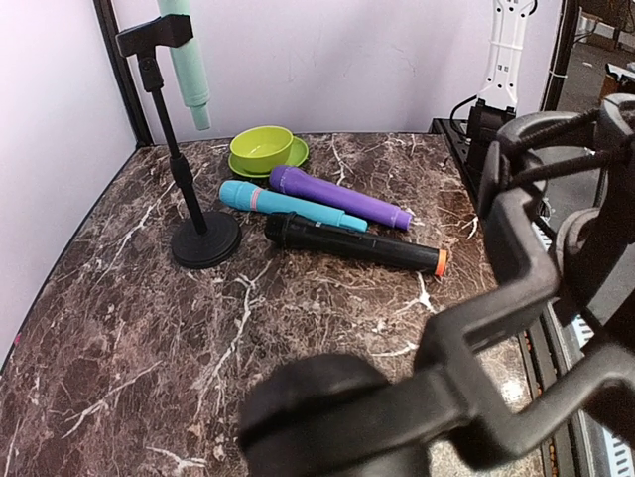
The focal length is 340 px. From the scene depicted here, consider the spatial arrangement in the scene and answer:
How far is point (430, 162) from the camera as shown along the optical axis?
59.9cm

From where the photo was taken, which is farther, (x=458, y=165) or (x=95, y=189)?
(x=95, y=189)

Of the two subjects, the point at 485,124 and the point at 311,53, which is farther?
the point at 311,53

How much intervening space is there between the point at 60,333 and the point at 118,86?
1.939 ft

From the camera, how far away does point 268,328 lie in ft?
1.269

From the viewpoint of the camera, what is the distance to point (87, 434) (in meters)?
0.290

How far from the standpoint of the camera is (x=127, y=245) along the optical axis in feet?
1.656

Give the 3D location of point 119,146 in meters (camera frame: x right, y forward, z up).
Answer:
(-0.454, 0.709, 0.223)

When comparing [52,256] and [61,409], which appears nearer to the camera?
[61,409]

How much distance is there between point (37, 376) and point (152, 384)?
195 mm

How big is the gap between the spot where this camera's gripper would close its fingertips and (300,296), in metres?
0.323

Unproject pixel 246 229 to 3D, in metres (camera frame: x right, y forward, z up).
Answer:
(-0.094, 0.509, 0.016)

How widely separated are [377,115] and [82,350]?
0.731 m

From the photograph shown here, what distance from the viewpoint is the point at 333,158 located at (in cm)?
62.8

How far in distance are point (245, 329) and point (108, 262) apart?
0.272 metres

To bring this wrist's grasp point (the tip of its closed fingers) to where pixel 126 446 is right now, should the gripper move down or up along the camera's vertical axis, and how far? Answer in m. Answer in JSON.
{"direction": "down", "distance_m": 0.169}

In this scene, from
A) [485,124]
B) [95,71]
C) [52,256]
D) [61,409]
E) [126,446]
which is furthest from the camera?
[95,71]

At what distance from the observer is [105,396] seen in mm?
327

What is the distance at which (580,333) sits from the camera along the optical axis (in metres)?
0.324

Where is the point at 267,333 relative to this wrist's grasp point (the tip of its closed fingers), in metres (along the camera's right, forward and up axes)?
(-0.051, 0.289, -0.054)

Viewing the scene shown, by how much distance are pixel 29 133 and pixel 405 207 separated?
65.5cm

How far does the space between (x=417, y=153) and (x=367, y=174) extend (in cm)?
12.5

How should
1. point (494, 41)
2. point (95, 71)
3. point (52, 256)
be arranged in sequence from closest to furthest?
point (494, 41) < point (52, 256) < point (95, 71)

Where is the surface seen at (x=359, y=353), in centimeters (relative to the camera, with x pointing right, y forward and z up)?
(5.5, 35.5, -12.3)

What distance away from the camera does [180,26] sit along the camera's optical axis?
10.63 inches

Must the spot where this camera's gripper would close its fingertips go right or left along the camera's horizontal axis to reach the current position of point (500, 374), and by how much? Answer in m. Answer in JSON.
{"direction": "right", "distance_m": 0.208}

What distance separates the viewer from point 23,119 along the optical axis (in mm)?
414
